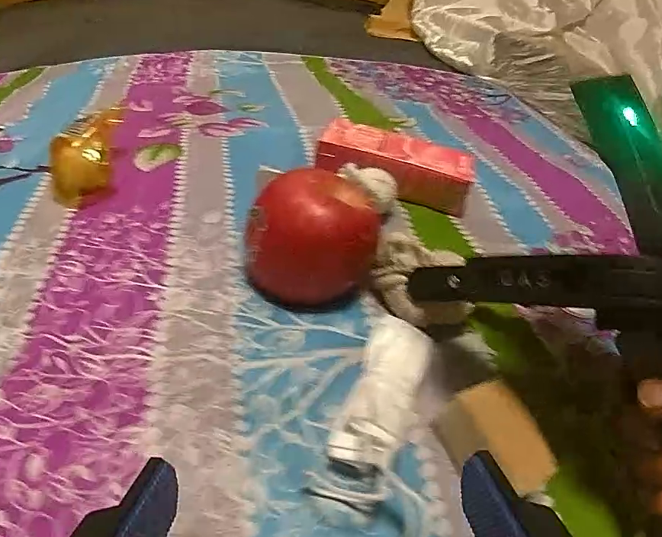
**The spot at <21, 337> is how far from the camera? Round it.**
8 inches

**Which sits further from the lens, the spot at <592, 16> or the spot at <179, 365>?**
The spot at <592, 16>

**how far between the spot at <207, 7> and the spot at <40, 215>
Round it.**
39 inches

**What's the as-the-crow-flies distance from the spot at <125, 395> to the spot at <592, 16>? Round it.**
64 inches

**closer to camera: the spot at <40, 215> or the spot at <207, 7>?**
The spot at <40, 215>

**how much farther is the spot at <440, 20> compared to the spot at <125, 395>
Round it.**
33 inches

